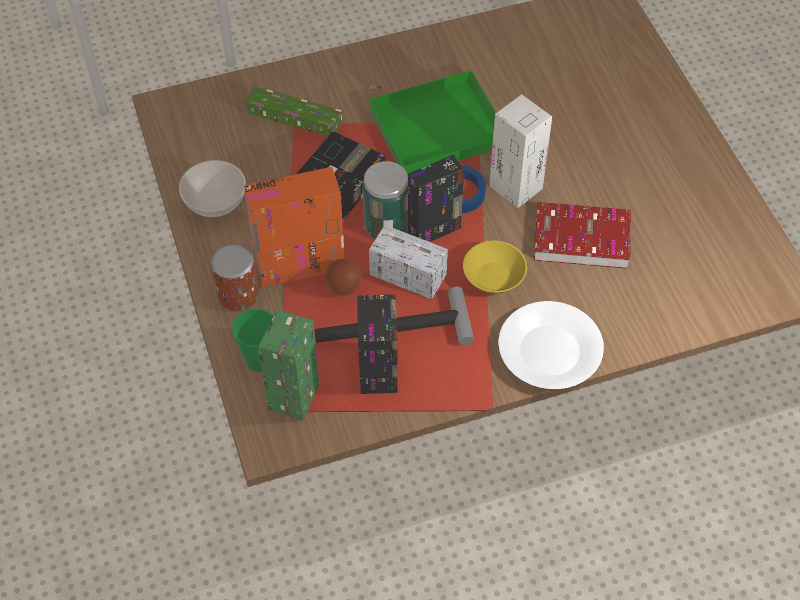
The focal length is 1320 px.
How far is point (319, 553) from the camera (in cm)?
286.6
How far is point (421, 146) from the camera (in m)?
2.605
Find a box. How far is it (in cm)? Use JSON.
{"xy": [408, 261], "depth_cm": 234.8}
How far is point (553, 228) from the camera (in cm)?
245.9
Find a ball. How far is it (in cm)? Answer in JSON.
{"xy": [343, 277], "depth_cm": 235.2}
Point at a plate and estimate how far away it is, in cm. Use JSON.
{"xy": [551, 345], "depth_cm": 233.8}
